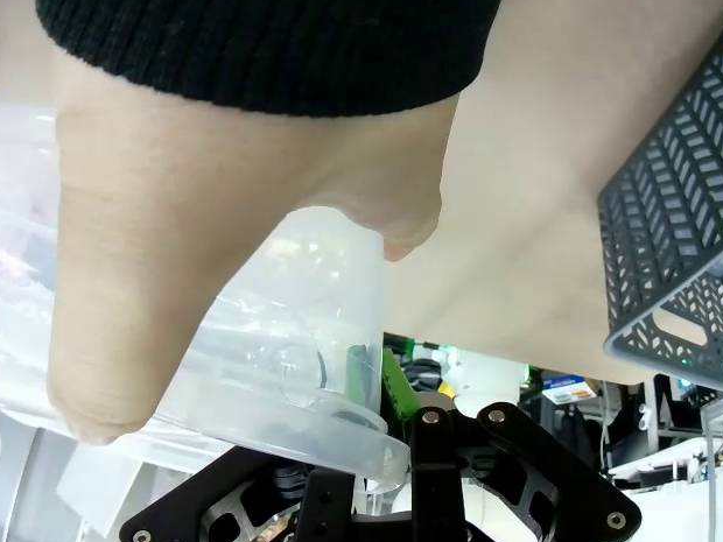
Quick one: depth of the dark grey lattice basket seen at (679,222) (millimeters)? A rough figure will do. Just the number. 193
Quick one: depth of the spot at (681,118) (millimeters)? A rough figure will do. Just the number. 204
Quick one: depth of the spot at (470,96) (millimeters)? A rough figure will do. Just the number. 255
Quick one: depth of the spot at (703,68) (millimeters)? A rough figure will do. Just the number. 183
Quick one: depth of the spot at (626,150) (millimeters)? A rough figure will do. Just the number. 257
Quick one: depth of the spot at (696,444) (millimeters)? A rough figure will do. Just the number. 1061
How far off is the spot at (620,35) from whoever took this picture (millimeters)? A rough figure will do. Just the number. 193
How far does the dark grey lattice basket seen at (679,222) sit from the spot at (696,444) (millimeters)? A rough figure will do. Just the number. 1468
